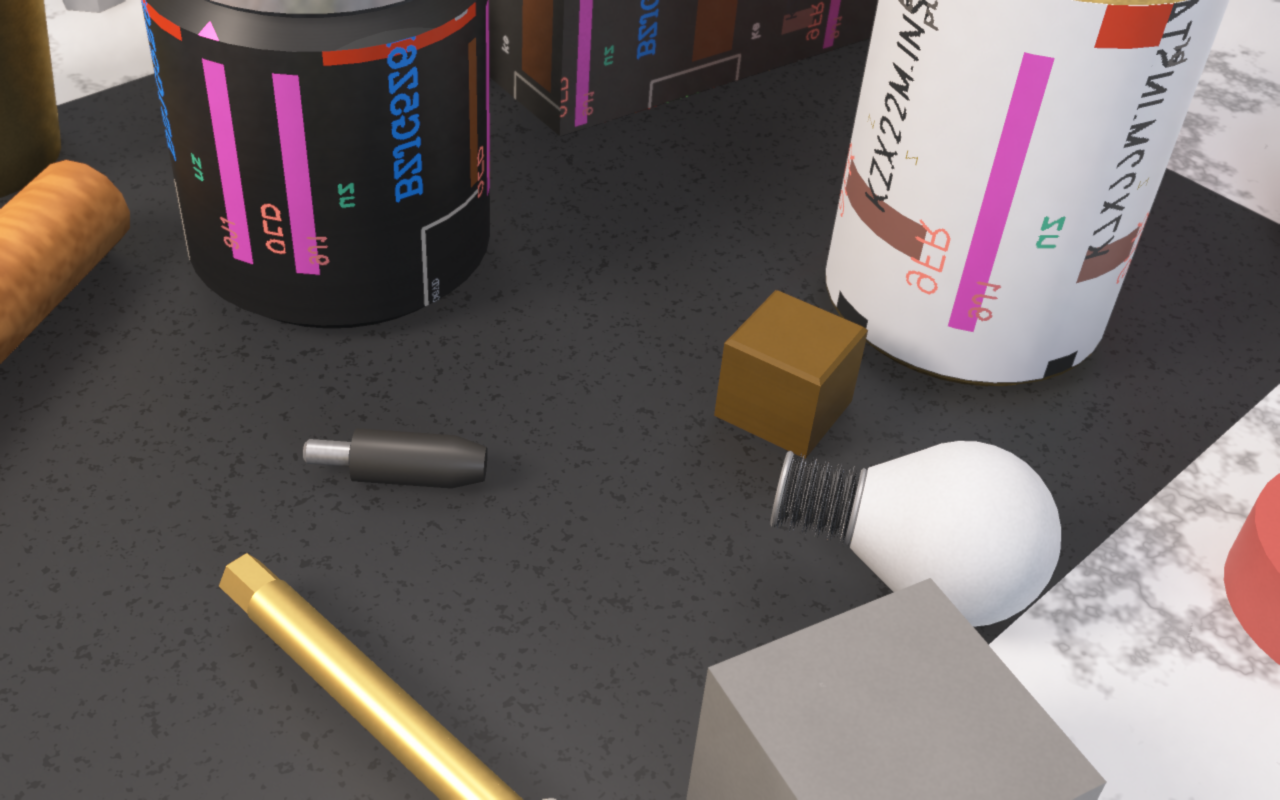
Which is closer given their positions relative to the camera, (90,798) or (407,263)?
(90,798)

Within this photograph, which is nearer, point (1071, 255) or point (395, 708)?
point (395, 708)

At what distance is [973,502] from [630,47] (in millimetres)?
206

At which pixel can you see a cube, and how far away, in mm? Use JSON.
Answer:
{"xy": [789, 372], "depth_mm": 311}

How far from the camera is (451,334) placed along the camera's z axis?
0.35 meters

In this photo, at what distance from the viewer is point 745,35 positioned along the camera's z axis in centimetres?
44.3

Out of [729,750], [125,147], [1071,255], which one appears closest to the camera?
[729,750]

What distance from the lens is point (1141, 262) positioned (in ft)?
1.29

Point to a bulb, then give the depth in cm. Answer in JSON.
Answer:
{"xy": [937, 522], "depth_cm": 26.8}

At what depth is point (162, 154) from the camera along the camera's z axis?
0.40m

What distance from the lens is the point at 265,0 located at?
0.29 m

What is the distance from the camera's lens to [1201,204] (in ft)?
1.37

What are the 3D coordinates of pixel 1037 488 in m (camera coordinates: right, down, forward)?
(0.078, 0.017, 0.274)

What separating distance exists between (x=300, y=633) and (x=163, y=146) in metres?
0.20

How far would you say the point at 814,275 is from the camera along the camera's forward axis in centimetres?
37.8

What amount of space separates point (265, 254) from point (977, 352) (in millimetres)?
172

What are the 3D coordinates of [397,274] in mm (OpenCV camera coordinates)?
(-59, -30, 336)

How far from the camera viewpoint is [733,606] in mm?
290

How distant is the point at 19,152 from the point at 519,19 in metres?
0.14
